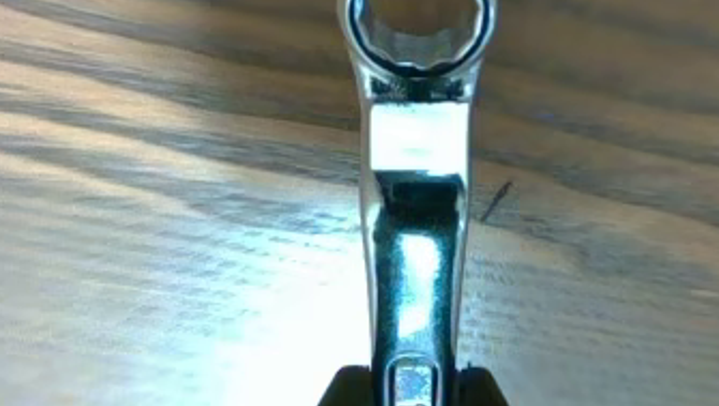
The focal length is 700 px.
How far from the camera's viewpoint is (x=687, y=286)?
0.466 feet

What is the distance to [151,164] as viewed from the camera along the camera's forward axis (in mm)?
142

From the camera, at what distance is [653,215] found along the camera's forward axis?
0.14m

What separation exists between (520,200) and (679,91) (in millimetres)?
38

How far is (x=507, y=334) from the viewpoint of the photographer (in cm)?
14.8

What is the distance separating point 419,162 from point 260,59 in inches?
2.52

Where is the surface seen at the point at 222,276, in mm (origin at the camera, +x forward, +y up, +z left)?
(148, -15, 28)

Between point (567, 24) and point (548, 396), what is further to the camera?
point (548, 396)

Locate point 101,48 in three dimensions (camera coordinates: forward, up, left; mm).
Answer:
(136, 30, 49)

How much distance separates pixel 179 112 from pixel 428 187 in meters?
0.07

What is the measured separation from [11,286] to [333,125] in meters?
0.08

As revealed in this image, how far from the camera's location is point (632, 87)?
13.1 centimetres

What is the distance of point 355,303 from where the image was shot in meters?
0.15

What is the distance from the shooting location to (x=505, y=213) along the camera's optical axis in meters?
0.14

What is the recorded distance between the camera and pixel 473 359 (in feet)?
0.49

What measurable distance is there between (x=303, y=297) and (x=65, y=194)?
0.05 metres

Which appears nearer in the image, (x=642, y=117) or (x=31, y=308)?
(x=642, y=117)

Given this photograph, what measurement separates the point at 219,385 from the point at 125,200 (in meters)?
0.04

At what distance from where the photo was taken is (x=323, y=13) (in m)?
0.13

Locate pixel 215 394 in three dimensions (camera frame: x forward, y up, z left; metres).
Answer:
(0.156, -0.041, 0.031)
